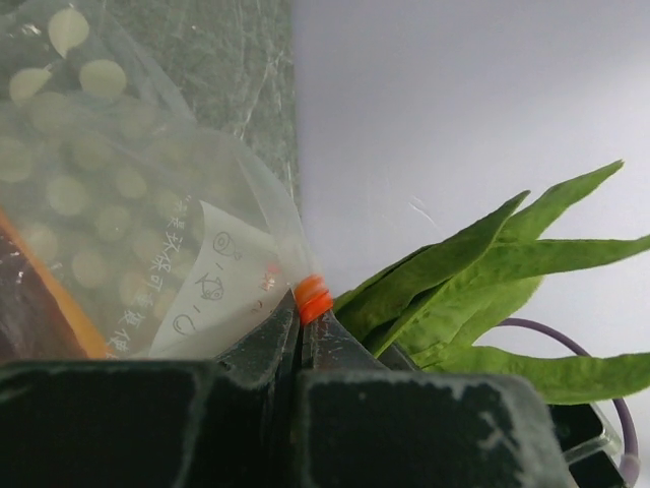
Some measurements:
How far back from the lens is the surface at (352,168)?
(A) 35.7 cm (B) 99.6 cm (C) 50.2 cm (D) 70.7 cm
D
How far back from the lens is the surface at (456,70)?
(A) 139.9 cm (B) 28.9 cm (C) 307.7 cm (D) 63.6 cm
D
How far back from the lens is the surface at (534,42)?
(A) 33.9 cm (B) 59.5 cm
B
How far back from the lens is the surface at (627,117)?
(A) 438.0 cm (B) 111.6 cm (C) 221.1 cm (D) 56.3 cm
D
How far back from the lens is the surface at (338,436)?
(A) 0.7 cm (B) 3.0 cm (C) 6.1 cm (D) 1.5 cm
B
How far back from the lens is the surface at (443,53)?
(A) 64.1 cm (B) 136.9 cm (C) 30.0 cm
A
